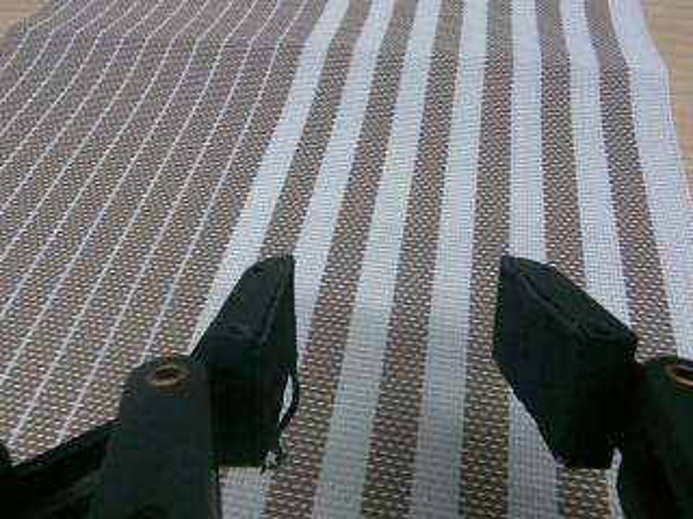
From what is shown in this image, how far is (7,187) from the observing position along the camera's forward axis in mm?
179

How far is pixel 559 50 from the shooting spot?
20.3cm

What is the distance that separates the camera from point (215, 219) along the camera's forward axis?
0.164 meters

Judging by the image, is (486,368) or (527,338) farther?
(486,368)

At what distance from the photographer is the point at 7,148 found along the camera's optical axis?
0.629 feet

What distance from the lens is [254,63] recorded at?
0.211 metres

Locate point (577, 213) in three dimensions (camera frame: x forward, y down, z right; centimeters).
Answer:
(15.6, -1.6, 7.7)

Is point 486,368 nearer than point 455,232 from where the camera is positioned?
Yes

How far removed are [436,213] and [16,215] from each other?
0.492 ft

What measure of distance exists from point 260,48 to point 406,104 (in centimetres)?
7.7

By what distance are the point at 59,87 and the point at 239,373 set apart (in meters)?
0.205

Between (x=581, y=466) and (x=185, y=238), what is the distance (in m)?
0.132

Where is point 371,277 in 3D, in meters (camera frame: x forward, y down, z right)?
(0.147, 0.006, 0.008)

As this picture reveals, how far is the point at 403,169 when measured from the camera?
6.73 inches

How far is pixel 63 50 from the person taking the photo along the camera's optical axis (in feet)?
0.741

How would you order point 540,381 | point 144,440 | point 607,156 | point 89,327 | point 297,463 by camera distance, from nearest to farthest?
point 144,440
point 540,381
point 297,463
point 89,327
point 607,156

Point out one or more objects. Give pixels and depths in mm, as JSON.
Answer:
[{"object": "placemat", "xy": [351, 184], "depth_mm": 168}]

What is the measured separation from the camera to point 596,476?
0.367ft
